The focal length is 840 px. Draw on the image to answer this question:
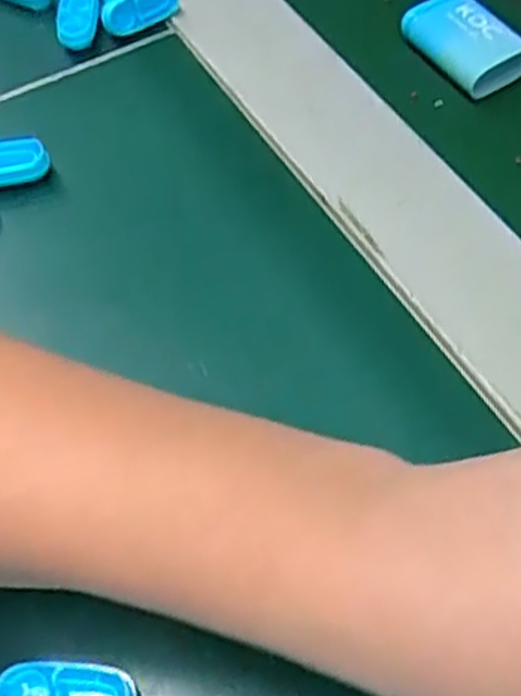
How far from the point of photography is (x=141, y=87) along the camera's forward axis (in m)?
0.335

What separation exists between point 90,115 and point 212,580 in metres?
0.223

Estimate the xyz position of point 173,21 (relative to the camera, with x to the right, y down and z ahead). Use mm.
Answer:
(-37, -140, 355)

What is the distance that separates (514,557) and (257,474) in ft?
0.177

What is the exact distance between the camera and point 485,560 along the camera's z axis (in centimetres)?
15.4

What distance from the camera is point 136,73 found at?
341 millimetres

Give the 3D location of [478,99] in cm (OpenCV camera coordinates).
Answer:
(9.0, -10.2, 33.8)

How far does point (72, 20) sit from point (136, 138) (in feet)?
0.206

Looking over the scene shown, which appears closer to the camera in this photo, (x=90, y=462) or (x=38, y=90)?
(x=90, y=462)

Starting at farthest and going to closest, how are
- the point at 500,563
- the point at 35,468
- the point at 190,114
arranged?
the point at 190,114 > the point at 35,468 > the point at 500,563

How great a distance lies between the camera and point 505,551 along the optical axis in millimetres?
154

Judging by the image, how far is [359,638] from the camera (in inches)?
6.26

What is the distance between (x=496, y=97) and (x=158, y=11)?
14.7 centimetres

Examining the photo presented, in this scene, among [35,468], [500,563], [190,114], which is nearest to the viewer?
[500,563]

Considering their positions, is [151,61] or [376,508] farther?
[151,61]

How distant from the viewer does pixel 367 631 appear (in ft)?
0.518

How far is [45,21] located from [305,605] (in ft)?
0.945

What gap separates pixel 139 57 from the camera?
0.346m

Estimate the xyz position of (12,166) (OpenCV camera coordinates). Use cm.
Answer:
(-8.9, -6.6, 30.4)

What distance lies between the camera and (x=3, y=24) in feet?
1.185

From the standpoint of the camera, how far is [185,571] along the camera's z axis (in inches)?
6.63

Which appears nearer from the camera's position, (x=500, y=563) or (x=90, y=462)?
(x=500, y=563)

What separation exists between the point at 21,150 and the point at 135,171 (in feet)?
0.145
